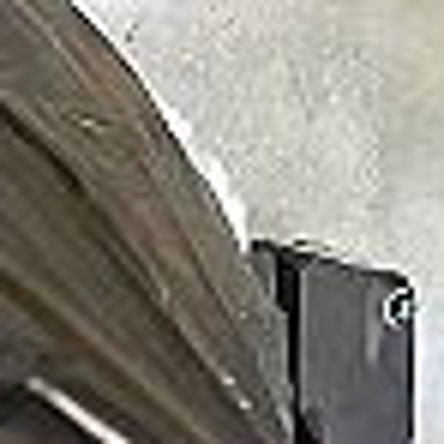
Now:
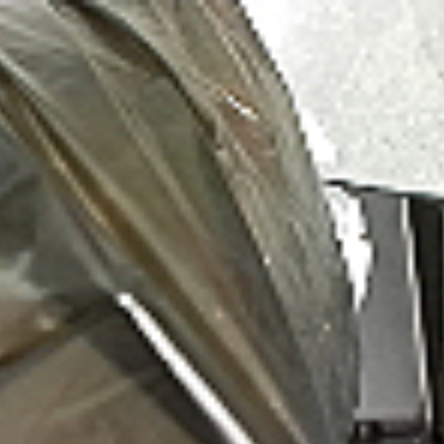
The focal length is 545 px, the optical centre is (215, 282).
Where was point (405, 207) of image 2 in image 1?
[270, 263]
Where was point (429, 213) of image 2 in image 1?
[288, 271]
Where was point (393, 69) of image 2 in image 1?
[266, 106]
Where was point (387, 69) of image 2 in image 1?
[261, 106]
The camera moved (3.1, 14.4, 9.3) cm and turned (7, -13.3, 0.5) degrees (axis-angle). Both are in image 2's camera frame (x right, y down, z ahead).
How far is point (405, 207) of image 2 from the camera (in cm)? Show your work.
Match in image 1: (270, 263)
Lens distortion: small
Corrected for the turn = (270, 263) rotated by (-7, 13.3, -0.5) degrees = (404, 330)
Parallax in y = 330 - 207 = 123 px
Pixels from centre = 330 - 282 = 48 px
Depth = (focal length * move down - pixels from centre * move ahead) / parallax = (545 * 14.4 - 48 * 9.3) / 123 = (7848 - 446.4) / 123 = 7401.6 / 123 = 60.2 cm
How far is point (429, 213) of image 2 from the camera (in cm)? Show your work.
Match in image 1: (288, 271)
Lens distortion: small
Corrected for the turn = (288, 271) rotated by (-7, 13.3, -0.5) degrees = (425, 338)
Parallax in y = 338 - 213 = 125 px
Pixels from centre = 338 - 282 = 56 px
Depth = (focal length * move down - pixels from centre * move ahead) / parallax = (545 * 14.4 - 56 * 9.3) / 125 = (7848 - 520.8) / 125 = 7327.2 / 125 = 58.6 cm
